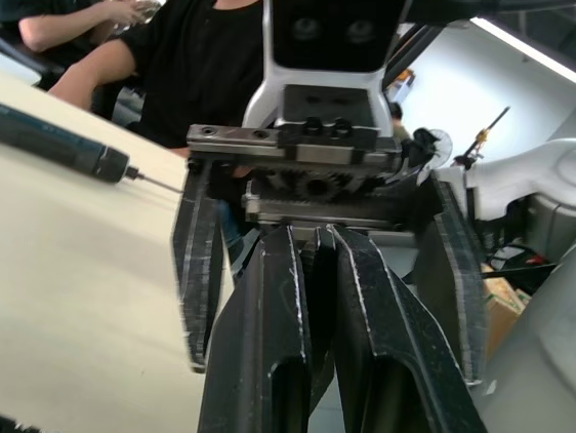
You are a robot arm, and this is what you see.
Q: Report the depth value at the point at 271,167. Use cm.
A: 14.4cm.
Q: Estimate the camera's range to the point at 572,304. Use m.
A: 0.228m.
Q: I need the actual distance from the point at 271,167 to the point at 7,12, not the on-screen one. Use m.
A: 1.330m.
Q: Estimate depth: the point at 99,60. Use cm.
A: 89.3cm.
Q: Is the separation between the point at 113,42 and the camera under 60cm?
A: No.
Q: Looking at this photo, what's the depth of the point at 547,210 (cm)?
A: 27.5cm.
